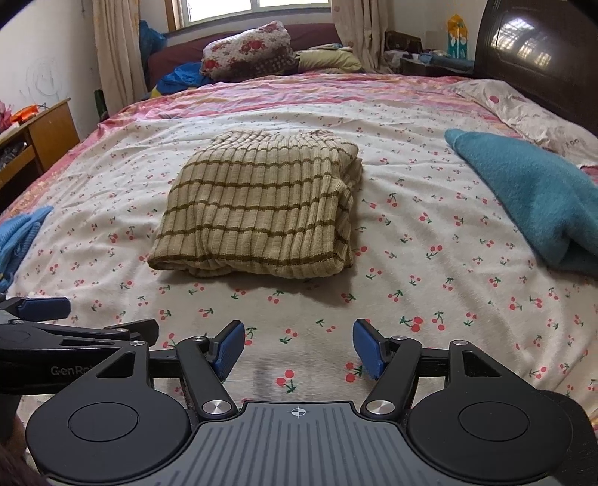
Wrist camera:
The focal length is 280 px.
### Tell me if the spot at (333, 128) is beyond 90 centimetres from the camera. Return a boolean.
false

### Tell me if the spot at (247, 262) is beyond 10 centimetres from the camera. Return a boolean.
true

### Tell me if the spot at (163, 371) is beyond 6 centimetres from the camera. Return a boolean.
true

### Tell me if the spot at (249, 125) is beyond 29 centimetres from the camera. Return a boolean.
true

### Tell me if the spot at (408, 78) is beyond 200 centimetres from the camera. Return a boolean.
false

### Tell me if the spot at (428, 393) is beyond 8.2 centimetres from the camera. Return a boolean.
true

